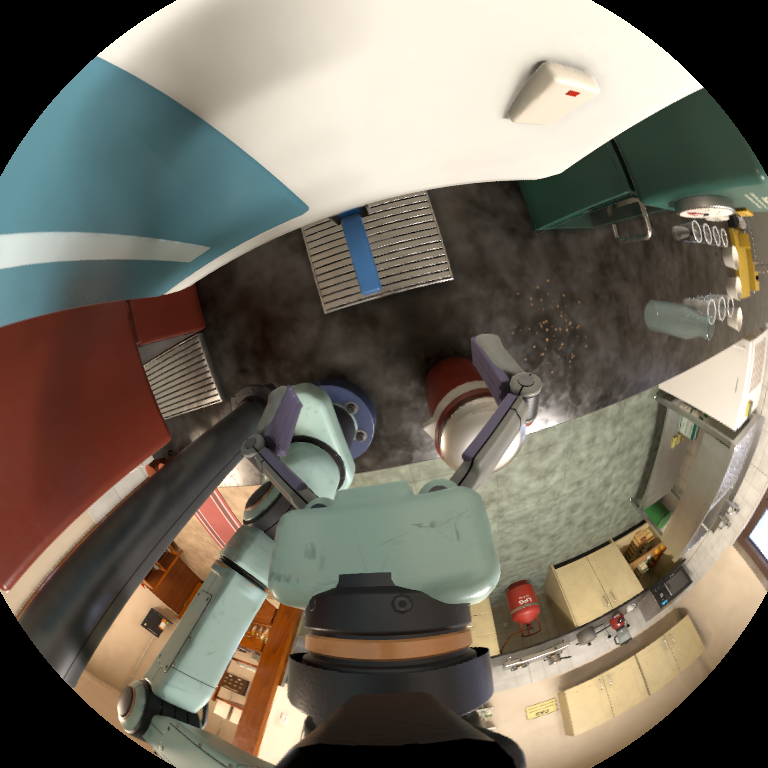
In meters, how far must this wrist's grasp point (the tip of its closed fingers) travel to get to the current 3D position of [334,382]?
0.370

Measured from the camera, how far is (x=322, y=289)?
0.461 meters

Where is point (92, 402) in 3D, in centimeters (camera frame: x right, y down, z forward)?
(-41.0, 2.6, 20.4)

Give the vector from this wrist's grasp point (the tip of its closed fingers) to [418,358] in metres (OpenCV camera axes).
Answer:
(0.067, -0.043, 0.364)

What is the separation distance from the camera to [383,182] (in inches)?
4.34

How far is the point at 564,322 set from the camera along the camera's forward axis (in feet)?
1.464

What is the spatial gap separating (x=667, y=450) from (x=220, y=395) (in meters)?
2.906

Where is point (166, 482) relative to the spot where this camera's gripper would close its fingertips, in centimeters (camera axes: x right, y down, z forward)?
(-17.6, 8.6, 2.3)

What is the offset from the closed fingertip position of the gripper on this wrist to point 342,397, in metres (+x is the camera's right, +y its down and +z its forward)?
(-0.074, 0.030, 0.349)

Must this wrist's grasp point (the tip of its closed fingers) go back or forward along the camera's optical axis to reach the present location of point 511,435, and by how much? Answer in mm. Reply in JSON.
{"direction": "back", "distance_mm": 53}

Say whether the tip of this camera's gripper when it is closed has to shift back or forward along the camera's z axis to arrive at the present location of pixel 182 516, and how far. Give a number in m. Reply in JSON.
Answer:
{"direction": "forward", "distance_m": 0.022}

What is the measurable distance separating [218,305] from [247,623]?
0.570 meters

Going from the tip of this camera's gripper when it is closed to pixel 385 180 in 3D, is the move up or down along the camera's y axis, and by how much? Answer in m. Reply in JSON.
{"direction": "up", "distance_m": 0.100}

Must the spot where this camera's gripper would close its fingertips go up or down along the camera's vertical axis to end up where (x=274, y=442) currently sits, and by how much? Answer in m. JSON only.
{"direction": "down", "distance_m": 0.031}

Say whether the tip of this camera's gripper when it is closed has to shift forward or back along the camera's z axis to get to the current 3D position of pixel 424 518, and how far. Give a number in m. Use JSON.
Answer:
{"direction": "back", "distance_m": 0.079}

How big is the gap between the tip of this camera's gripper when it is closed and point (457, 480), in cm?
7.2

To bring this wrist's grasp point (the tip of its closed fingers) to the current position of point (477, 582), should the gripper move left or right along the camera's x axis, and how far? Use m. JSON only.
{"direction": "right", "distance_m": 0.019}

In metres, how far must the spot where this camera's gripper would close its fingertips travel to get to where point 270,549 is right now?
0.228

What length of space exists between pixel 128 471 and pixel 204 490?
231mm

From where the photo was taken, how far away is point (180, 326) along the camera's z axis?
414 mm
